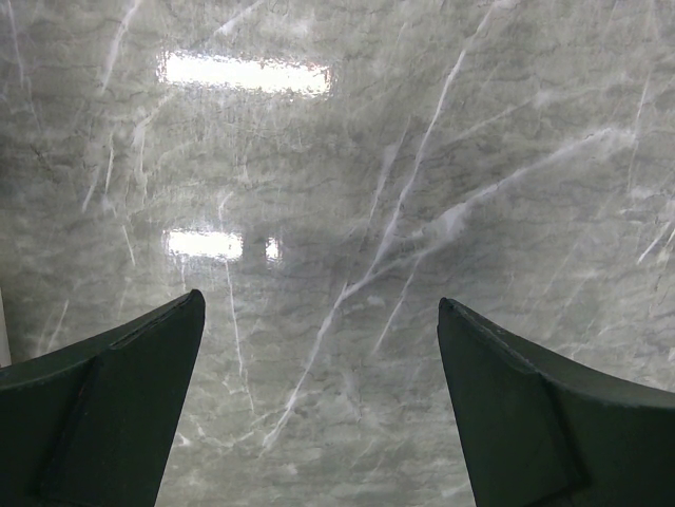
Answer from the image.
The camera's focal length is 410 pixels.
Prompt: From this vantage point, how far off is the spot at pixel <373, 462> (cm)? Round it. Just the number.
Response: 24

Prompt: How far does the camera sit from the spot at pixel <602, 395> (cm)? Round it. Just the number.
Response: 6

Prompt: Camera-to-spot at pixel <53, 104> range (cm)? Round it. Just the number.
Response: 18

